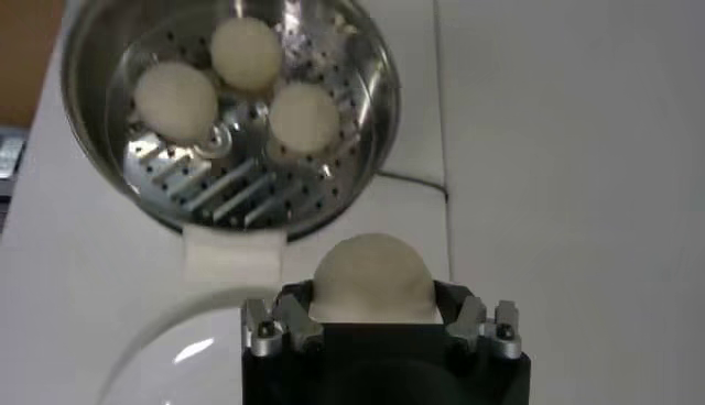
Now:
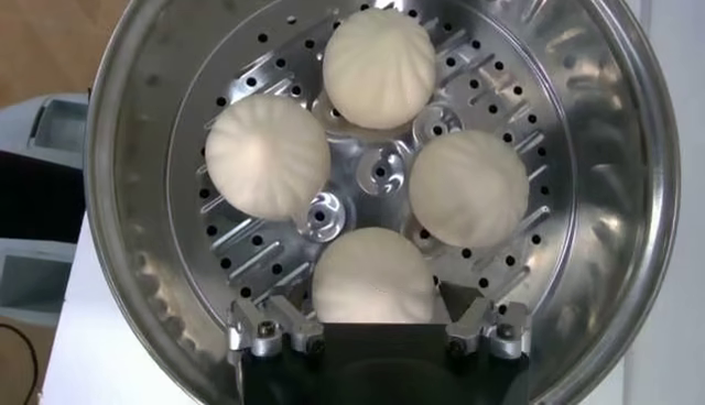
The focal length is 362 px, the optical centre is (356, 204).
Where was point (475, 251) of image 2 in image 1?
[314, 156]
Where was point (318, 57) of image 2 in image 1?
[208, 48]
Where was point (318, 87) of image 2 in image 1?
[209, 66]
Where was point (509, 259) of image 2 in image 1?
[337, 162]
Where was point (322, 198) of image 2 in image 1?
[214, 130]
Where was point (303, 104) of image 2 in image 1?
[199, 75]
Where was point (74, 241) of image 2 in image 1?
out of view
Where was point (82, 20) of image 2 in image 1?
out of view
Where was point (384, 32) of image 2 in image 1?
[244, 28]
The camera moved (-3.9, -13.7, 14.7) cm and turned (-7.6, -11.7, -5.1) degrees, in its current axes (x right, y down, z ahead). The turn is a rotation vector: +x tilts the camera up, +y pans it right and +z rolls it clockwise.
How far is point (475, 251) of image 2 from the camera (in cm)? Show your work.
Match in image 1: (314, 156)
Lens distortion: small
Without the rotation = (314, 156) rotated by (7.6, 11.7, 5.1) degrees = (395, 106)
Shift in y = 106 - 251 = -145 px
Pixels from centre = 106 - 204 = -98 px
Depth = (focal length * move down - pixels from centre * move ahead) / shift = (362 * (-13.7) - (-98) * 14.7) / (-145) = (-4959.4 - (-1440.6)) / (-145) = -3518.8 / (-145) = 24.3 cm
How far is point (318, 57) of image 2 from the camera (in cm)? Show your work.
Match in image 1: (208, 48)
Lens distortion: small
Without the rotation = (208, 48) rotated by (7.6, 11.7, 5.1) degrees = (298, -11)
Shift in y = -11 - 57 = -68 px
Pixels from centre = -11 - 204 = -215 px
Depth = (focal length * move down - pixels from centre * move ahead) / shift = (362 * (-13.7) - (-215) * 14.7) / (-68) = (-4959.4 - (-3160.5)) / (-68) = -1798.9 / (-68) = 26.5 cm
